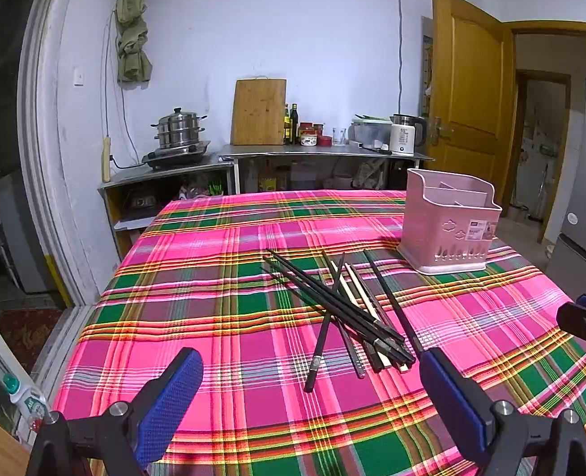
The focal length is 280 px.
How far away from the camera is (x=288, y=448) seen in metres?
0.16

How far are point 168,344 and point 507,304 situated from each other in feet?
1.47

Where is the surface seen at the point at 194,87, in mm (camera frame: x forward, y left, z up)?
(1495, 636, 980)

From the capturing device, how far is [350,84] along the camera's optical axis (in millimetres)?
1625

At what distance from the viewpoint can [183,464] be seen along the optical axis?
0.14 metres

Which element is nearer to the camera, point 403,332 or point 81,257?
point 403,332

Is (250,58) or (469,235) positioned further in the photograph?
(250,58)

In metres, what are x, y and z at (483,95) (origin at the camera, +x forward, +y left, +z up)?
(1.369, -1.265, 1.044)

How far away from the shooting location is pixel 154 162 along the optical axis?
1242 mm

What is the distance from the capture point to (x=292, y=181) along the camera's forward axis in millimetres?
1718

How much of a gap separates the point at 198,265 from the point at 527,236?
3364 mm

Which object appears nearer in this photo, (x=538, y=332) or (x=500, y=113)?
(x=538, y=332)

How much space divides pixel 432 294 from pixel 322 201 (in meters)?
0.40

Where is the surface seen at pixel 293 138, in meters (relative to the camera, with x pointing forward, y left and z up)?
(1.670, 0.007, 0.637)

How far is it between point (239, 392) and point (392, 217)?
48.9 cm

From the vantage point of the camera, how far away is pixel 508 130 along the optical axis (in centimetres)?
151.1

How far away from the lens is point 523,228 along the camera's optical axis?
248.4cm

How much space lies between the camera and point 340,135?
1648 mm

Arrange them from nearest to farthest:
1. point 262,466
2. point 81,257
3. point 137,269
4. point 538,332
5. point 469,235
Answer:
point 262,466 < point 538,332 < point 469,235 < point 137,269 < point 81,257

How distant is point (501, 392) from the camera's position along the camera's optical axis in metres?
0.18

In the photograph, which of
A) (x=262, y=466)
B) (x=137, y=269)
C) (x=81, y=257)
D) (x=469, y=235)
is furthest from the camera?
(x=81, y=257)

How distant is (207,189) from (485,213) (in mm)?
1272

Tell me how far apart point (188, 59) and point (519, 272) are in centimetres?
192.6
